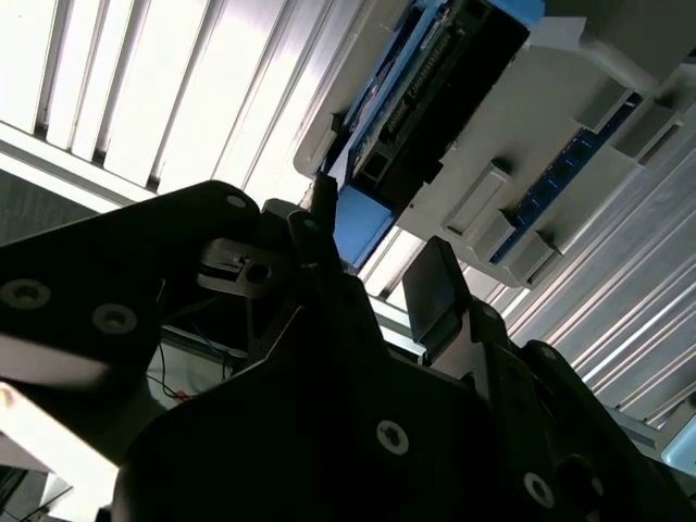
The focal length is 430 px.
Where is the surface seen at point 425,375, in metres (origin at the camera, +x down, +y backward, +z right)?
(0.022, -0.081, 0.015)

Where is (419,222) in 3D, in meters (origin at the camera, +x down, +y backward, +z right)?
(-0.026, -0.314, 0.053)

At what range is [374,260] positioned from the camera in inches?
13.35

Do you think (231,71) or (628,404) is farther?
(628,404)

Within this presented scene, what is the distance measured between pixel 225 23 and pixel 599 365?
41.3cm

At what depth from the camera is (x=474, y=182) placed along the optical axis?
0.297 metres

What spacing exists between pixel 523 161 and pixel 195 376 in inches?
48.72

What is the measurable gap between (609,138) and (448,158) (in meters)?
0.107

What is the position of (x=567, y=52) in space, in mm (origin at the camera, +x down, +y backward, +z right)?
(-123, -256, 132)

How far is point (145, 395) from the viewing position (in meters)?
0.068

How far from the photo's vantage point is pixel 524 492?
0.063 meters

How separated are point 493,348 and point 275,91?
0.234m

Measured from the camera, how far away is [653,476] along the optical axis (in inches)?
3.33

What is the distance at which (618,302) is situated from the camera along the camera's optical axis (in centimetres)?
35.8

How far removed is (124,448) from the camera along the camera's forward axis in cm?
6.1

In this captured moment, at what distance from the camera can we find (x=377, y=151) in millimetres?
144

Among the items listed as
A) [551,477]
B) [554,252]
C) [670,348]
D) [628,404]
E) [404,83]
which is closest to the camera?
[551,477]

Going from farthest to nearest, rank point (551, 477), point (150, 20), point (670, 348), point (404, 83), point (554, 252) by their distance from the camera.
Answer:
point (670, 348) > point (554, 252) > point (150, 20) > point (404, 83) > point (551, 477)

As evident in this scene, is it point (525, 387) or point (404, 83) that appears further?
point (404, 83)

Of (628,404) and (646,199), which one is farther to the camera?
(628,404)

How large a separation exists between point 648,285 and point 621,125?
0.147 meters

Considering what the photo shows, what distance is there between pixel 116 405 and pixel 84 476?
0.010 metres

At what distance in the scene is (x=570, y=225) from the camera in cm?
31.7
